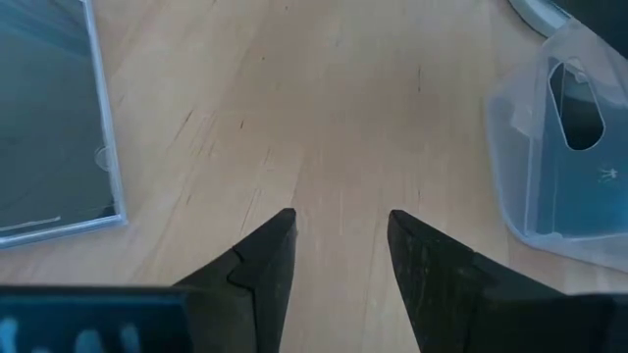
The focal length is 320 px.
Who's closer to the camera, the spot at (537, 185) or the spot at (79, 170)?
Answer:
The spot at (79, 170).
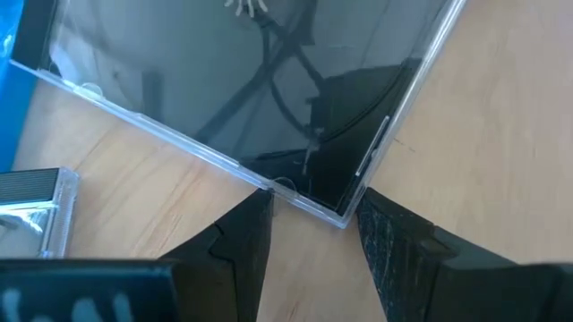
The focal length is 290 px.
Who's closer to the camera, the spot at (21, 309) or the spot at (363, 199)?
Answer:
The spot at (21, 309).
